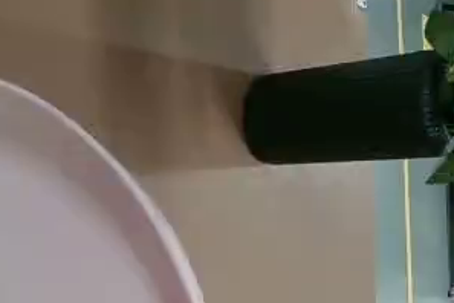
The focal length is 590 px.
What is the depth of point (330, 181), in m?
0.748
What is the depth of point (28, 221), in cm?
17.4
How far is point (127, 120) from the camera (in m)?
0.467
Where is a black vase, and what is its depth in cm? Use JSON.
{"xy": [382, 107], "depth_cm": 50.9}
